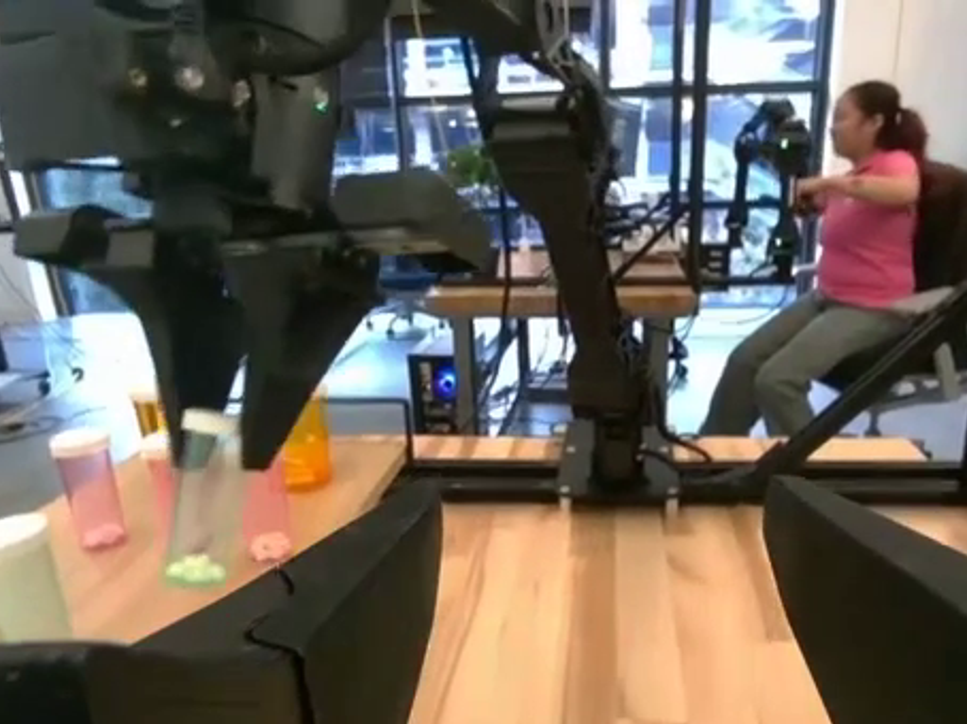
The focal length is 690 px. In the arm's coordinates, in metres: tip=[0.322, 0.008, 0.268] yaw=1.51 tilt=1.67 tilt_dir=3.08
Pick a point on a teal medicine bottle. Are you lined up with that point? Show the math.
Teal medicine bottle: at (199, 503)
Going straight down, the gripper lands: below the image
Gap right in the image ≈ -0.137 m
Gap up in the image ≈ 0.133 m
Image right, in the arm's axes = (cos(yaw), sin(yaw)) = (cos(1.51), sin(1.51)) = (0.061, 0.998)
Image up, in the arm's axes = (-sin(yaw), cos(yaw)) = (-0.998, 0.061)
Move = gap right * image right + gap up * image up = -0.137 * (0.061, 0.998) + 0.133 * (-0.998, 0.061) = (-0.141, -0.129) m
Goal = tip + move = (0.322, 0.008) + (-0.141, -0.129) = (0.181, -0.121) m
Length of the move = sqrt((-0.141)^2 + (-0.129)^2) = 0.191 m
Lined up (within 0.02 m)? 0.191 >= 0.02, so no
